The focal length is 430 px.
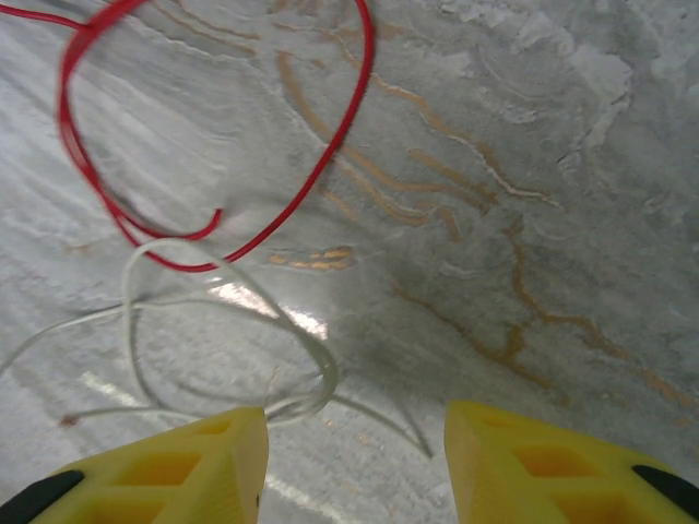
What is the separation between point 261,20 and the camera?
0.101 m

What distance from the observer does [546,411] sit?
0.098 meters

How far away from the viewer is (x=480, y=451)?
0.071 m

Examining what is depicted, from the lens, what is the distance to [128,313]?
13.2 centimetres

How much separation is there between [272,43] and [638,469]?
11.0 cm

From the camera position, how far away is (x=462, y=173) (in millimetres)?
94

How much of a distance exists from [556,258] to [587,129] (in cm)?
2.7

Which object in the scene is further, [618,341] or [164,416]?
[164,416]

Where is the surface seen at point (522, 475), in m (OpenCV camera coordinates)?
(0.025, 0.031, 0.062)

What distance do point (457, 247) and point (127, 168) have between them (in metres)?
0.095

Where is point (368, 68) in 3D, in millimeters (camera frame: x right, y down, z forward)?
(4, -44, 95)

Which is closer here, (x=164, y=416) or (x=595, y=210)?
(x=595, y=210)

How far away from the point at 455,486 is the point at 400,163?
71 mm

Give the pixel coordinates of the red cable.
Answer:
(123, 217)

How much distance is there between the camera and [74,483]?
0.203ft

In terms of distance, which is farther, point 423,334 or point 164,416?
point 164,416

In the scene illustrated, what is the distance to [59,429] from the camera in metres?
0.154

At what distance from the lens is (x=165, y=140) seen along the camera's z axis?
116 millimetres
